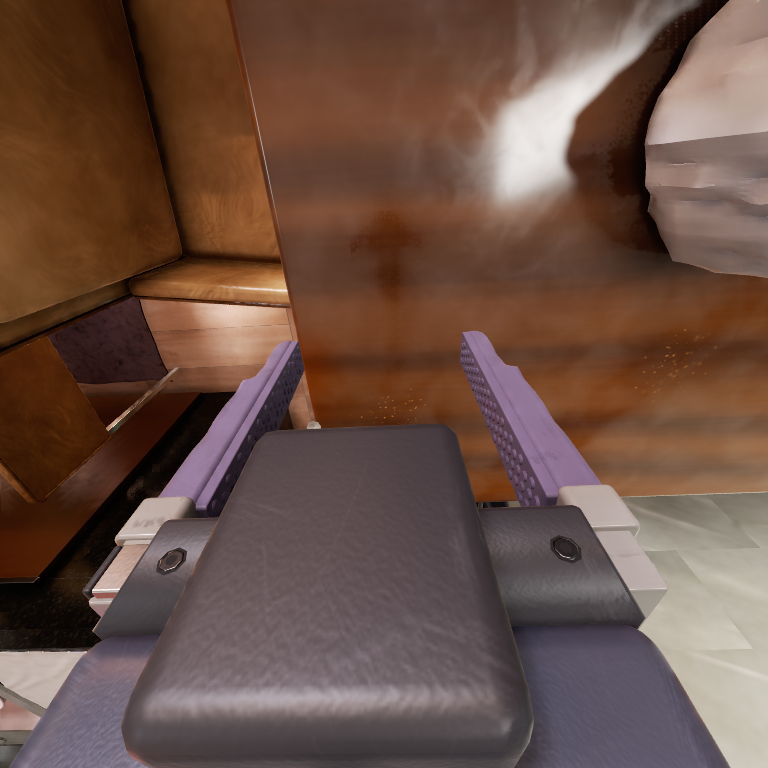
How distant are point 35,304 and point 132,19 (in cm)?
40.9

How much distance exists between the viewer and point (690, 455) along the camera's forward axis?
0.424m

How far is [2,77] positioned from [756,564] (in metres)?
2.058

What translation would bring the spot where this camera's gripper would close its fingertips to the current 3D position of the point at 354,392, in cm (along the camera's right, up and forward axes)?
(-3.2, -2.7, 20.8)

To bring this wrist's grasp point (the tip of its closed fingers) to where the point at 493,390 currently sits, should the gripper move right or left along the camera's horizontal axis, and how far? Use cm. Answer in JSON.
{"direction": "right", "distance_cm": 4.0}

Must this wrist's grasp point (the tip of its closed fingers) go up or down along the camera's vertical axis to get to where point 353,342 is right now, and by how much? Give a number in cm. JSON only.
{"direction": "up", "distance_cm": 2.7}

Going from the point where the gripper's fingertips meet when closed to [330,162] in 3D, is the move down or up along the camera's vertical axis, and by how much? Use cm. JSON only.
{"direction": "up", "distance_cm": 16.0}

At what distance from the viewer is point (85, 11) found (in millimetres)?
359

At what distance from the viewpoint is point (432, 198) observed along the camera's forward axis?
27.5cm

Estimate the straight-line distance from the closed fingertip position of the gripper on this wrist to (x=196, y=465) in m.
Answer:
0.100

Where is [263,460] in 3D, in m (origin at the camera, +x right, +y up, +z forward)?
(-0.017, -0.011, 0.046)

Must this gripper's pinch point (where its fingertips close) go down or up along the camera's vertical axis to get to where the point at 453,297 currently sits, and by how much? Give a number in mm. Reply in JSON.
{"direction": "up", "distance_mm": 67}

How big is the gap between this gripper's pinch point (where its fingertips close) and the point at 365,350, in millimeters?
182

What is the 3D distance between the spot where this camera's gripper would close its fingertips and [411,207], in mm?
175

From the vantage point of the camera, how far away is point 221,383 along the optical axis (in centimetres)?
126.4

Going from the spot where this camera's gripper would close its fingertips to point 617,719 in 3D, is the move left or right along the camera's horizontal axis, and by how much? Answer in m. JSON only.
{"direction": "right", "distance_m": 0.028}

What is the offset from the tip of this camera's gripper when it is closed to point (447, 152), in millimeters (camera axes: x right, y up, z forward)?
(52, 165, 90)

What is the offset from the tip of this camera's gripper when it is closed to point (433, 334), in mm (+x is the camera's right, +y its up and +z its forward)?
(53, 34, 171)

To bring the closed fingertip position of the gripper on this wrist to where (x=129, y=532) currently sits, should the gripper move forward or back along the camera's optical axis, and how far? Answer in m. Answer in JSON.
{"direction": "back", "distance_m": 0.097}

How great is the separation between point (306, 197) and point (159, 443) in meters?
1.042
